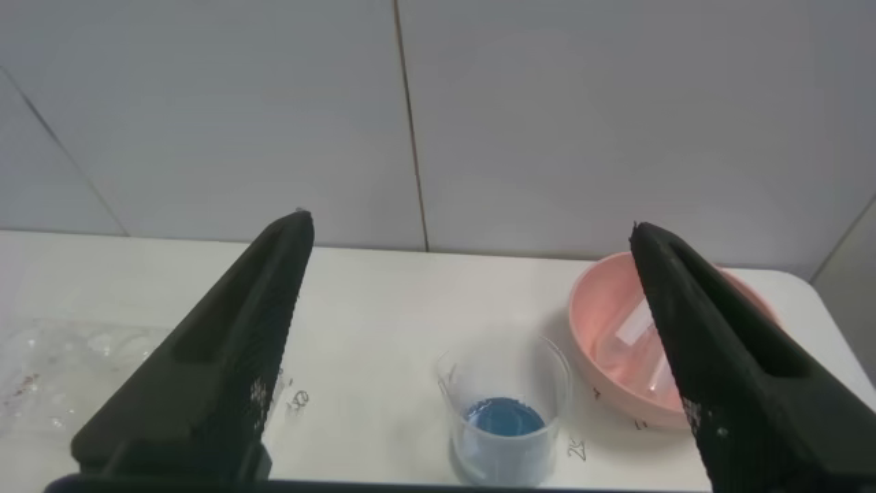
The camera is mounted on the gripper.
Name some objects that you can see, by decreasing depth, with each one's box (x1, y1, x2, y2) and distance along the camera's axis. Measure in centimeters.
clear plastic bag: [0, 319, 170, 448], 43.7 cm
pink bowl: [569, 252, 777, 429], 38.8 cm
clear plastic cup: [437, 333, 571, 486], 37.4 cm

